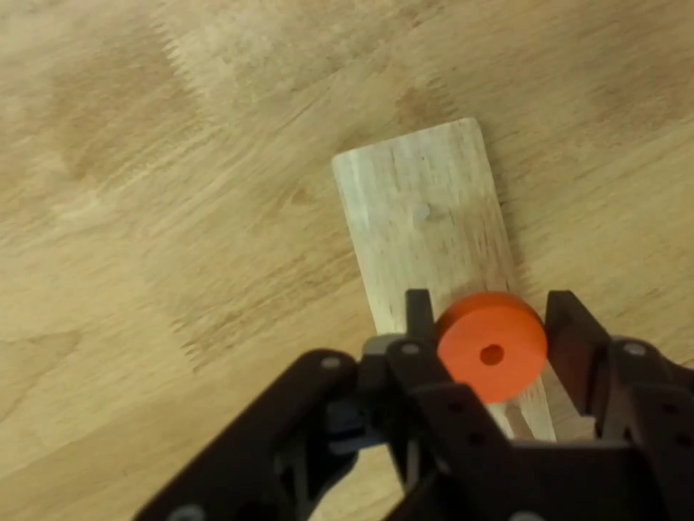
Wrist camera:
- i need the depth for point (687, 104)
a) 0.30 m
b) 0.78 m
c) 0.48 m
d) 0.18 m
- d)
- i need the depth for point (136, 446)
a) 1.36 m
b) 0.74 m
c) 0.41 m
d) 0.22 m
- d)
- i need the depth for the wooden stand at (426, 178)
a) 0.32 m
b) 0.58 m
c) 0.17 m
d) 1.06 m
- c)
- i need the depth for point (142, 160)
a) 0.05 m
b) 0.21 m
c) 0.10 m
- b)
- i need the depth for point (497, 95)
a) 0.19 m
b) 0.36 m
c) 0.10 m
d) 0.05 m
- a)
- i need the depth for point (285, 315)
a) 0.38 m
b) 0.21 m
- b)
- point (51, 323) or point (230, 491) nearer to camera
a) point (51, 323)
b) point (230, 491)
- b)
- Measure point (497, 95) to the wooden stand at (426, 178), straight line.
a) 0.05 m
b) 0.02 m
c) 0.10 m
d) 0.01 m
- a)
